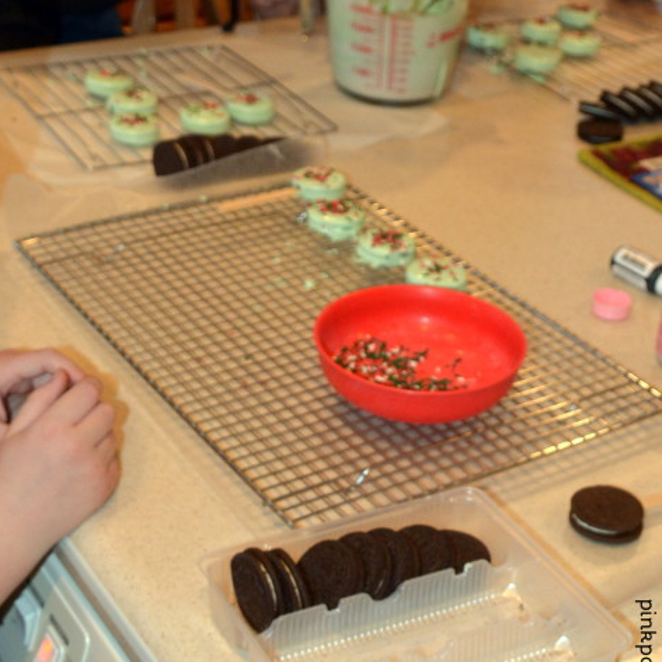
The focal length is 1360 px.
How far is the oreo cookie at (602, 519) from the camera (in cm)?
83.6
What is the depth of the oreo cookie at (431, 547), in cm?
78.0
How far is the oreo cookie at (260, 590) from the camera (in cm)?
73.8
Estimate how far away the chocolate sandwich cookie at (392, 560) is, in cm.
76.9
